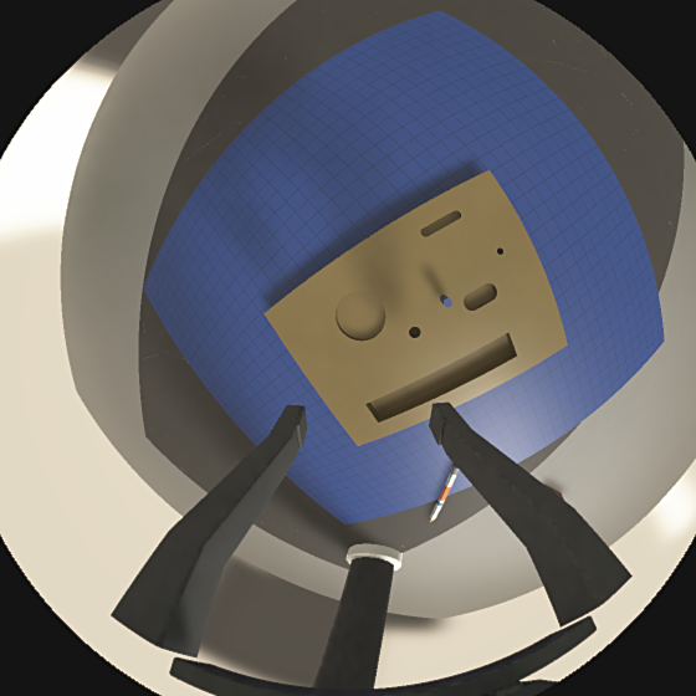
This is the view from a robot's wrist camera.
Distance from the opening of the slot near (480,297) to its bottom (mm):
6
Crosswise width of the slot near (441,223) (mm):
7
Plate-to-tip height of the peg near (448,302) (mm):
18
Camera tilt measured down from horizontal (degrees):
66
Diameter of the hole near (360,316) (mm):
36
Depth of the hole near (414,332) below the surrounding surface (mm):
8
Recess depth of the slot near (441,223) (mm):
5
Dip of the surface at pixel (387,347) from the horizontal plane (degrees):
0
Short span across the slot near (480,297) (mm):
12
